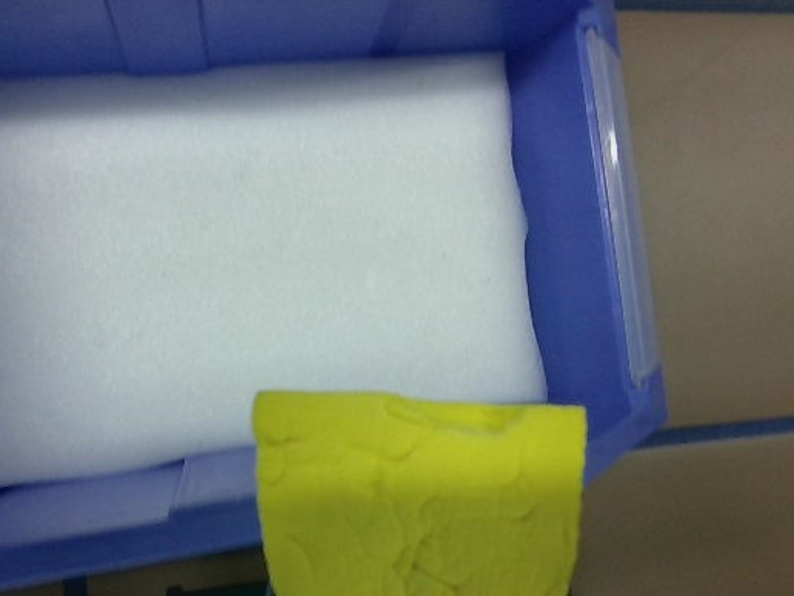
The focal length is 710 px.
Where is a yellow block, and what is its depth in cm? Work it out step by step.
Position in the image: (419, 519)
Endpoints: (268, 559), (574, 559)
Size in pixels = 574 - 268 = 306 px
Physical size: about 5.8 cm
Distance = focal length * physical size / size in pixels = 710 * 5.8 / 306 = 13.5 cm
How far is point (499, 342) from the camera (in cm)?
32.5
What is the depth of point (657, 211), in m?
0.376
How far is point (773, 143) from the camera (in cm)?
39.0
